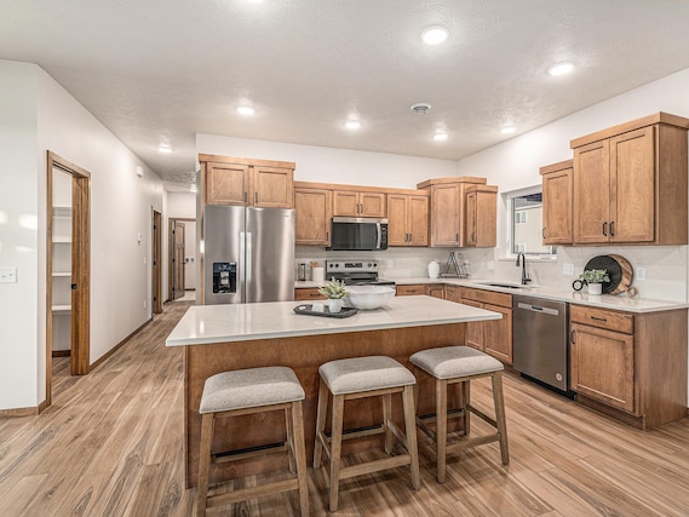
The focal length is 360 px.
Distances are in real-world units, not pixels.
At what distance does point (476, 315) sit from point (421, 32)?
1.86 metres

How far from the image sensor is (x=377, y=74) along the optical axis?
2.96 m

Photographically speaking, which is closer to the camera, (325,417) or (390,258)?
(325,417)

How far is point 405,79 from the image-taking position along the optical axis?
3023 mm

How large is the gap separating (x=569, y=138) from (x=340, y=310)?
3194mm

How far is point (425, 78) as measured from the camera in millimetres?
2990

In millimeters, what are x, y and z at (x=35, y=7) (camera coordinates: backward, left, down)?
(-2252, 1830, -1489)

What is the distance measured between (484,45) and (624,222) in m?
1.80

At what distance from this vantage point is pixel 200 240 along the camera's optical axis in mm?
4046

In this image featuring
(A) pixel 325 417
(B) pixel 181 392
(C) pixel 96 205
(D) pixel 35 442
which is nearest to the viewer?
(A) pixel 325 417

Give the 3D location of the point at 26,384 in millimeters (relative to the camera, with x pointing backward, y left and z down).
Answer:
(-2937, 2460, 976)

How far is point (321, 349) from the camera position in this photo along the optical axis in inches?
86.3

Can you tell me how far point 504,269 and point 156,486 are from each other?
4.25 m

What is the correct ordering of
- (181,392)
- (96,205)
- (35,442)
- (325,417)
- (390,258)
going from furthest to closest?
(390,258), (96,205), (181,392), (35,442), (325,417)

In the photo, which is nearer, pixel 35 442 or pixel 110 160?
pixel 35 442

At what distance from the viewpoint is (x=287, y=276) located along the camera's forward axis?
4.09 metres

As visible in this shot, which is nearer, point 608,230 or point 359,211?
point 608,230

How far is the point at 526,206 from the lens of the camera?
4565 millimetres

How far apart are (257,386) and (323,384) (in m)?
0.49

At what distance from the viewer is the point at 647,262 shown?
3.03m

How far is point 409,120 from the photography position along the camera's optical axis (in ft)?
13.1

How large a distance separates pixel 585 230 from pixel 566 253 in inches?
24.6

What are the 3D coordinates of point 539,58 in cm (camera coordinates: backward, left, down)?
(-265, -145, -149)
